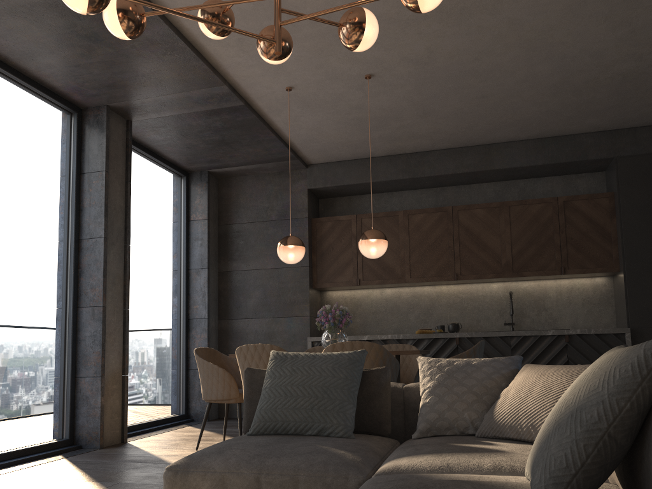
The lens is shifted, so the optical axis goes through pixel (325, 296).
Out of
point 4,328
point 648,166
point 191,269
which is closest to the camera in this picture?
point 4,328

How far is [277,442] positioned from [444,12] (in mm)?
3101

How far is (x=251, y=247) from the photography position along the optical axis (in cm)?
695

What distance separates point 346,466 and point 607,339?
457 centimetres

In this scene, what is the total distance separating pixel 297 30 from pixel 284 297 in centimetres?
338

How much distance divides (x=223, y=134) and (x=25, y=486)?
3739 millimetres

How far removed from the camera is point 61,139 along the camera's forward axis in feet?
16.0

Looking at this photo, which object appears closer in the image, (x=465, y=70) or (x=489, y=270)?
(x=465, y=70)

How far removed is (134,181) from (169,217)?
712mm

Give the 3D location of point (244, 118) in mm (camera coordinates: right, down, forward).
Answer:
(-775, -1693, 5370)

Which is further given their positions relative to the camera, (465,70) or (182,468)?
(465,70)

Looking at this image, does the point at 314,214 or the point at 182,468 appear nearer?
the point at 182,468

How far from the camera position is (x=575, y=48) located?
14.2 ft

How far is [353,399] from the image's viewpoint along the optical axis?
2.64 meters

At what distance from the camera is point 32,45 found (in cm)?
404

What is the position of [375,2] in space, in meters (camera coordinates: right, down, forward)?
(0.33, -1.94, 3.71)

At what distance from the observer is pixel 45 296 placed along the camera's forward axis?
460cm

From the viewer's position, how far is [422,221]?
655 centimetres

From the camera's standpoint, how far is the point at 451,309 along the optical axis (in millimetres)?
6709

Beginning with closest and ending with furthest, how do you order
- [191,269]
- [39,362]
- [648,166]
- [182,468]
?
[182,468] → [39,362] → [648,166] → [191,269]

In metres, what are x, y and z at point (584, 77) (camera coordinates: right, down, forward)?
(2.21, -1.86, 4.79)

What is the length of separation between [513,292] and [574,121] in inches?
76.8

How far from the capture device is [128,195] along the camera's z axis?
527 cm
